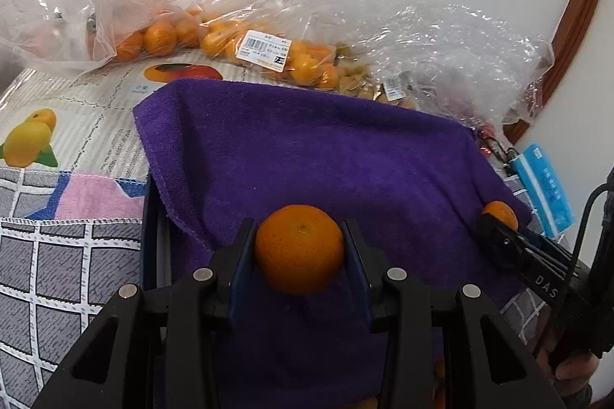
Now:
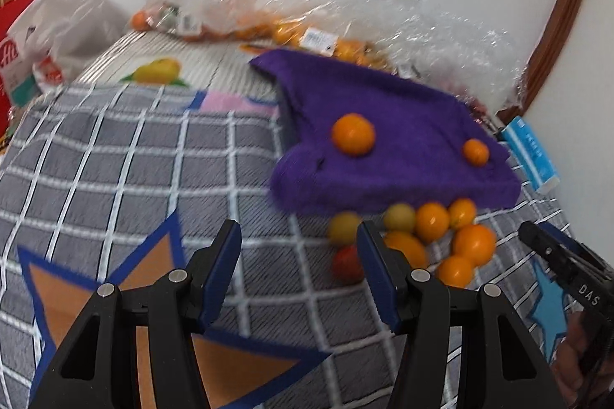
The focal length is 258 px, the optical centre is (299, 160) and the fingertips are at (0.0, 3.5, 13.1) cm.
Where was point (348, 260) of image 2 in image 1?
out of view
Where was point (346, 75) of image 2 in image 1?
[297, 112]
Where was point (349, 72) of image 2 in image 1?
[304, 106]
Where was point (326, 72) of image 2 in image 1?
[260, 111]
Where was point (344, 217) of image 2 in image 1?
out of view
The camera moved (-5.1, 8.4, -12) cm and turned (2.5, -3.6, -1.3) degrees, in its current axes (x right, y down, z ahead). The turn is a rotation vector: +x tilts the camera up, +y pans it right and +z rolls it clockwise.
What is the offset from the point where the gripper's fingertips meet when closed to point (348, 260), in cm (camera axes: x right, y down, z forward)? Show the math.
Same point in image 1: out of view, so can't triangulate
Depth by eye ≈ 14.8 cm
Right of the camera ≈ 3.0 cm
Down from the camera ≈ 6.2 cm
Offset = (right, down, depth) - fingertips = (3.0, 6.2, 14.8) - (0.0, 3.5, 13.1) = (3.0, 2.7, 1.7) cm
Between the fingers? no
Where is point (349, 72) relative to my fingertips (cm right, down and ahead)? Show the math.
Same point in image 1: (304, 106)
Lens distortion: too large to triangulate
Depth by eye ≈ 33.1 cm
Right of the camera ≈ 6.9 cm
Down from the camera ≈ -12.0 cm
Offset = (right, down, depth) - fingertips = (6.9, -12.0, 33.1) - (0.0, 3.5, 13.1) = (6.9, -15.5, 20.0) cm
Between the fingers? no
